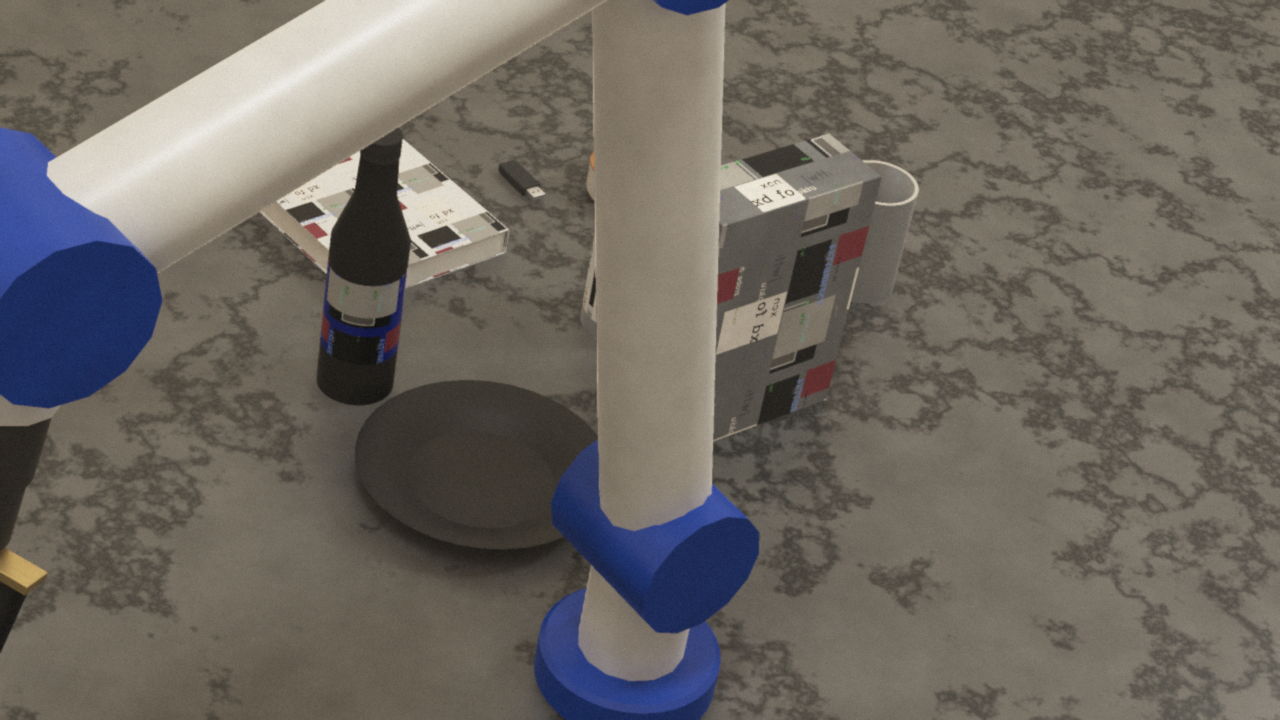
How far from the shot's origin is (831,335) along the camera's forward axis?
2.12m

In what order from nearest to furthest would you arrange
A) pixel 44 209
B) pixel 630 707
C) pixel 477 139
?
pixel 44 209
pixel 630 707
pixel 477 139

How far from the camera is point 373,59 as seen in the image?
4.439 ft

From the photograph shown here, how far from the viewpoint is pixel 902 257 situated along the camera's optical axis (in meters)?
2.35

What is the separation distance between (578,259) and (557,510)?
0.51 meters

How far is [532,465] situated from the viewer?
2048mm

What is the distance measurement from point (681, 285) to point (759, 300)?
43.8 cm

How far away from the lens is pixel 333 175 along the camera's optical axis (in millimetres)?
2273

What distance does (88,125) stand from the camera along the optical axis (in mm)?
2320

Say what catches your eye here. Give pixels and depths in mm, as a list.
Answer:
- plate [471, 461]: 2041 mm
- box [786, 276]: 2040 mm

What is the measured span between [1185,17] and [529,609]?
1.18m

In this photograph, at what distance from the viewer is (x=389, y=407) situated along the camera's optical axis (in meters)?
2.05

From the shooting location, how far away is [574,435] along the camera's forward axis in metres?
2.06

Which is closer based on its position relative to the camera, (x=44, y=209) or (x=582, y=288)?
(x=44, y=209)

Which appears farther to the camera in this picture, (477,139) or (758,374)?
(477,139)

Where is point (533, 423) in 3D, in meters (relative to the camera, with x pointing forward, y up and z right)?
(2.076, -0.049, -0.082)

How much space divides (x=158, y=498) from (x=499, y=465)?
25.7 cm

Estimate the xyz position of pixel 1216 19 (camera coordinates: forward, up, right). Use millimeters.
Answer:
(2776, 350, 592)
